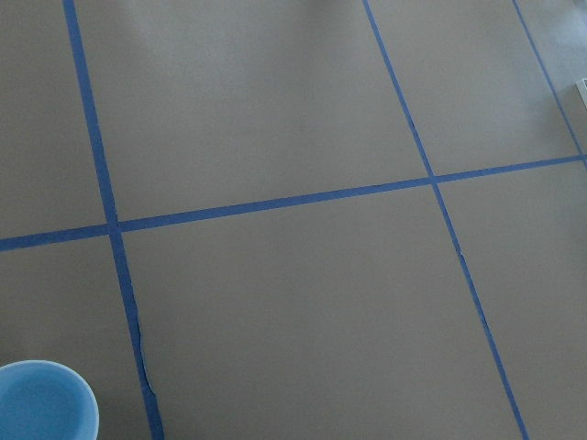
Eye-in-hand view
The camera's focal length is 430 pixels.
> which one closer to camera, the spot at pixel x=379, y=376 or the spot at pixel x=540, y=142?
the spot at pixel x=379, y=376
> So how far is the spot at pixel x=383, y=421 from the spot at pixel x=540, y=142 (mm)?
548 mm
> Is the spot at pixel x=383, y=421 further back in the scene than the spot at pixel x=506, y=85? (Y/N)
N
> how far away is the spot at pixel x=48, y=312 from the camera in this shot
(Unit: mm)
329 mm
